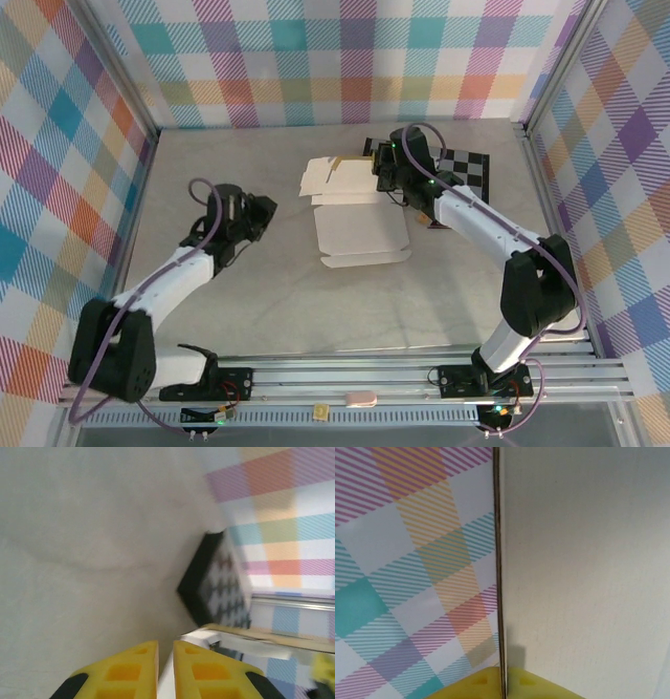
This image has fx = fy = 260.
Question: I want to know how far the spot at pixel <351, 467> is from the camera. [inches]
Answer: About 12.6 in.

Question: Who is nearer to the camera, the wall at <389, 555> or the spot at pixel <381, 677>?
Answer: The wall at <389, 555>.

Question: what is distance between the spot at pixel <346, 555> and the wall at <389, 555>
[inches]
Answer: About 2.4 in.

Question: The spot at pixel <381, 530> is how far from the camera (inches)?
Answer: About 14.9 in.

Question: How far is the spot at pixel <351, 467> located from the spot at pixel <381, 530> (inches)?
Answer: About 3.5 in.

Question: So how far away from us is the spot at pixel <383, 473> in this picture (inches)?
Answer: About 13.5 in.

Question: The spot at pixel <475, 696> vs the spot at pixel <435, 648>, which is nearer the lens?
Answer: The spot at pixel <475, 696>.

